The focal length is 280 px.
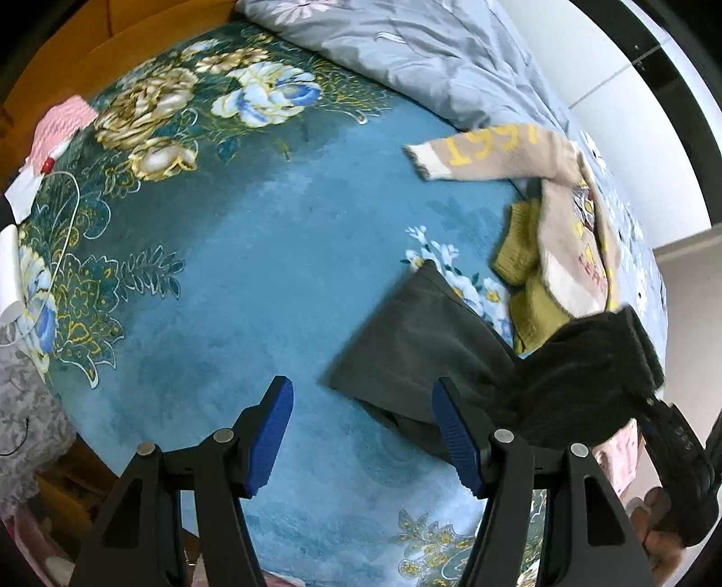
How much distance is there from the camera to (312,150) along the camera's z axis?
0.36 meters

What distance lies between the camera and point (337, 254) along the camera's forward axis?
1.121 ft

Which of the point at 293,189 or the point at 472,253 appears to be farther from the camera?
the point at 472,253

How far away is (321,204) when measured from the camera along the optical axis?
34.9 centimetres

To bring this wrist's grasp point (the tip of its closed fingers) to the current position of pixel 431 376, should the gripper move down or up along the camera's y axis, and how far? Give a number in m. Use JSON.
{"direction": "down", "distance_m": 0.044}

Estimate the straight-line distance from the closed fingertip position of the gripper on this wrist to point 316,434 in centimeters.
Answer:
19.9

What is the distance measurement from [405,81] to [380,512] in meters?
0.73

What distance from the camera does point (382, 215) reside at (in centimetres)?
37.5

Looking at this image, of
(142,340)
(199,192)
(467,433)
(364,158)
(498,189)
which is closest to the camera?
(467,433)

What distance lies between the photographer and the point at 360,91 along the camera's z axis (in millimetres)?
418

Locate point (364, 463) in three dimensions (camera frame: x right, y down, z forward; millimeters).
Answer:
(5, 188, 297)

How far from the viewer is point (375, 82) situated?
0.43m

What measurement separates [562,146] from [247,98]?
0.66m

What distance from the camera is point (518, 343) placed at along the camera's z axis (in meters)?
0.40

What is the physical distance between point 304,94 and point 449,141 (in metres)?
0.28

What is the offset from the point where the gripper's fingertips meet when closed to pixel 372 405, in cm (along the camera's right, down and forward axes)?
(1.5, 8.1, 18.6)

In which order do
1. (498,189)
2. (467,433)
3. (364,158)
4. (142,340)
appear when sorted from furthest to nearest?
1. (498,189)
2. (364,158)
3. (142,340)
4. (467,433)

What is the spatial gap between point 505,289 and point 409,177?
0.24 m

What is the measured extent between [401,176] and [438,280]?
18.9 cm

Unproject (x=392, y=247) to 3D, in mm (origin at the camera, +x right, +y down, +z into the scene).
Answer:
(44, -83, 369)

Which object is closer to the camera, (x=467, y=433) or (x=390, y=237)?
(x=467, y=433)

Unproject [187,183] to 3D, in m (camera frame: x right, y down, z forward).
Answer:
(-0.237, -0.171, 0.296)

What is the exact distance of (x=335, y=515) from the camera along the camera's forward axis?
0.27 meters

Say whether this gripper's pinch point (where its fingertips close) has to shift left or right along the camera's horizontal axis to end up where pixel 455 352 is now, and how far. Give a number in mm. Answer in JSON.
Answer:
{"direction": "right", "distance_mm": 113}

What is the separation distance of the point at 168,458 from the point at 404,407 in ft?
0.87

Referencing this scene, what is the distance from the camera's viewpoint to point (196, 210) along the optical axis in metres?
0.29
